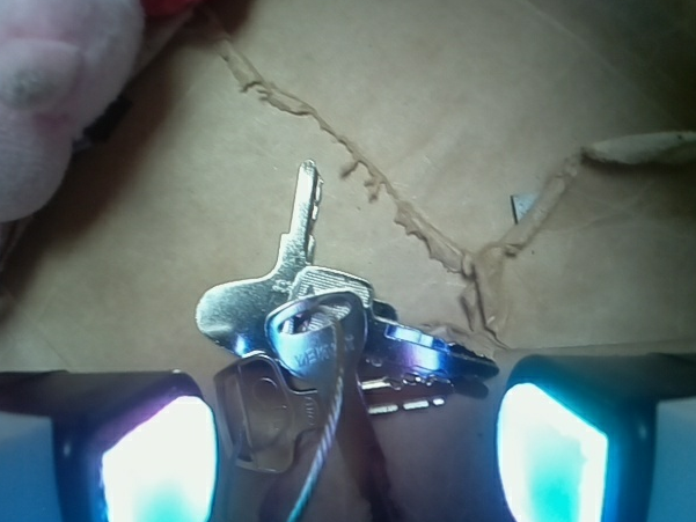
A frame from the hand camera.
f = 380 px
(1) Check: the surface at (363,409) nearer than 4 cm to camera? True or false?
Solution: false
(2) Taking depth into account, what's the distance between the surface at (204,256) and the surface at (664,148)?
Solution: approx. 10.6 cm
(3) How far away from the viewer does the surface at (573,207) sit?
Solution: approx. 8.9 cm
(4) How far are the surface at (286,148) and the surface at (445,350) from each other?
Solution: approx. 6.3 cm
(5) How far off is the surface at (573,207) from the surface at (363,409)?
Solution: approx. 6.8 cm
